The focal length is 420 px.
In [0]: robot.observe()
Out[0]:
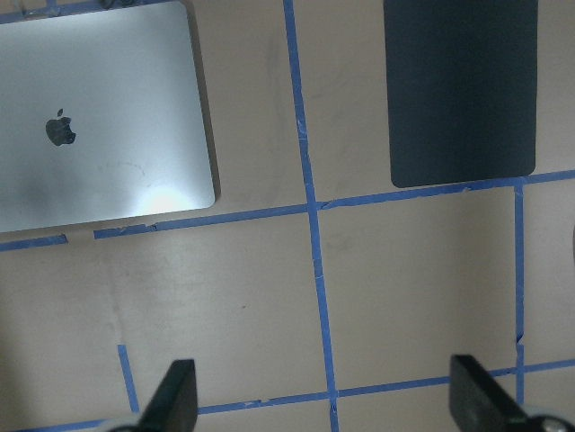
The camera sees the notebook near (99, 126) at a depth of 446mm.
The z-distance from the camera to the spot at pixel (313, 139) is 460mm.
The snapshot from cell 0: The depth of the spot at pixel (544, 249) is 494mm.
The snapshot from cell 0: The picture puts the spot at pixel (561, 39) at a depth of 446mm.
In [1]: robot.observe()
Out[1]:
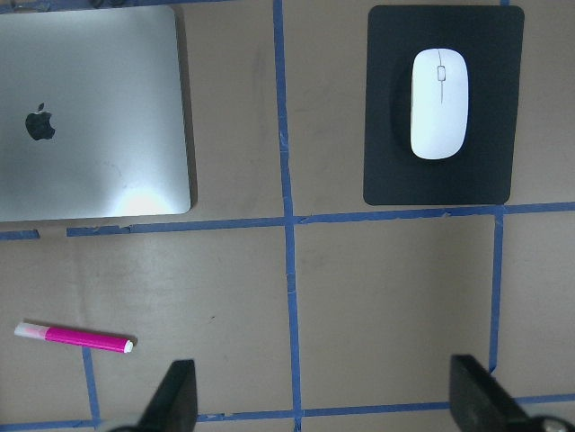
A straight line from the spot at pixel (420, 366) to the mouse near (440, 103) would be 306mm long.
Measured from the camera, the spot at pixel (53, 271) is 474mm away.
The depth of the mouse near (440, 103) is 428mm.
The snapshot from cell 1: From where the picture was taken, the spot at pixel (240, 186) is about 461mm away.
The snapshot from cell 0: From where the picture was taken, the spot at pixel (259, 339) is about 504mm away.
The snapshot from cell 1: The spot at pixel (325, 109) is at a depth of 448mm.
